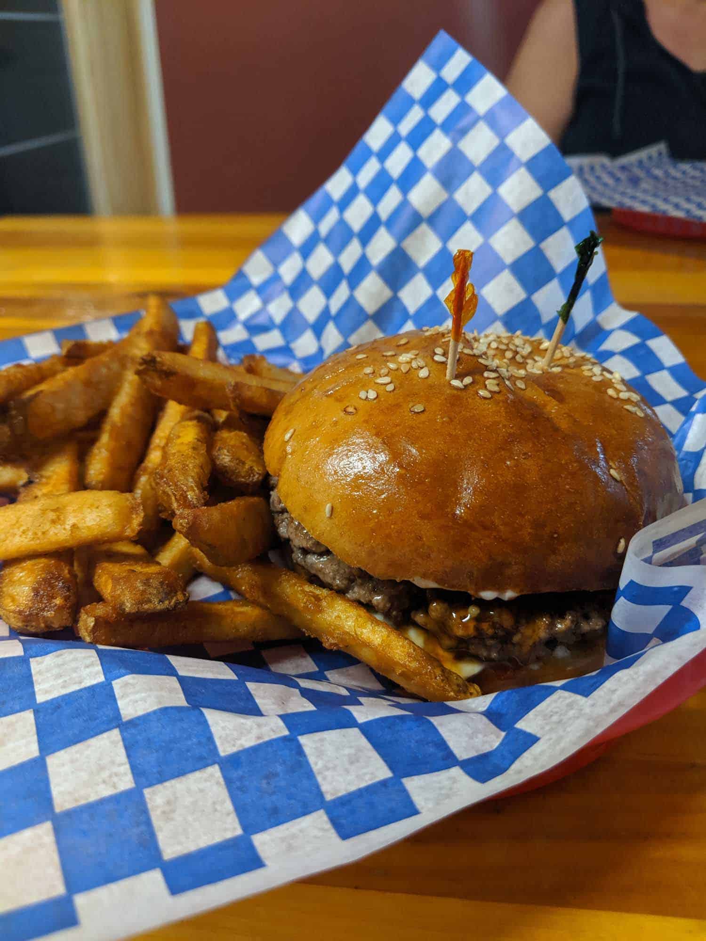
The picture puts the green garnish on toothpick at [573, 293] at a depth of 10.5 inches.
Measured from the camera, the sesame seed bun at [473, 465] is 9.9 inches away.
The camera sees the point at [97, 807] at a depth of 8.0 inches.
